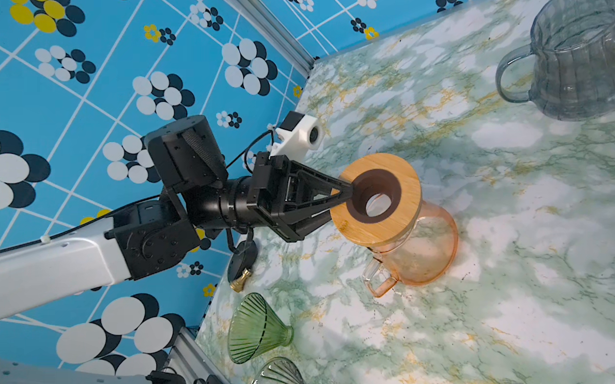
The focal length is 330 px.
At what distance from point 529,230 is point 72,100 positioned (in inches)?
30.84

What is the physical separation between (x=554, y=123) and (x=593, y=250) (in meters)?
0.150

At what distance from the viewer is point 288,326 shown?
1.722 ft

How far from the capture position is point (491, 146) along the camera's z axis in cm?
39.6

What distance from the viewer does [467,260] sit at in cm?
35.4

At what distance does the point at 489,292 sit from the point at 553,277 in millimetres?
61

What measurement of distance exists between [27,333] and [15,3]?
53.9cm

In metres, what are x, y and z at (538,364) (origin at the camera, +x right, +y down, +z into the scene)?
(0.211, 0.148, 0.262)

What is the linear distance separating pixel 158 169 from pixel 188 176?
1.15 inches

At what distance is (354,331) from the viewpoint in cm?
42.8

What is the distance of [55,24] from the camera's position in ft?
2.158

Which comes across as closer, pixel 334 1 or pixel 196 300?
pixel 334 1

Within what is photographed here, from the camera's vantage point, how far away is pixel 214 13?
0.825 m

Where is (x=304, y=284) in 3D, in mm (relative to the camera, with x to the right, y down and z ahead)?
(-1, 150, 545)

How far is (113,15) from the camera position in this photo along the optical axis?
2.328ft

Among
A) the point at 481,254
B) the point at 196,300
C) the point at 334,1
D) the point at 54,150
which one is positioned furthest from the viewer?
the point at 196,300

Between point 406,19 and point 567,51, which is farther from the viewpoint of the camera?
point 406,19

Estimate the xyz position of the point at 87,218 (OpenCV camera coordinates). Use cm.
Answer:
(-42.8, 5.4, 69.3)

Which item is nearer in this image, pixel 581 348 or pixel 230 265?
pixel 581 348

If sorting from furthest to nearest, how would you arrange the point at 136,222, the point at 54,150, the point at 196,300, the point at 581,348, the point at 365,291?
1. the point at 196,300
2. the point at 54,150
3. the point at 365,291
4. the point at 136,222
5. the point at 581,348

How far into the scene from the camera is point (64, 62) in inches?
26.26

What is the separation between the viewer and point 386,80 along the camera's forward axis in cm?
62.6

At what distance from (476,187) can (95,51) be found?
0.729 meters
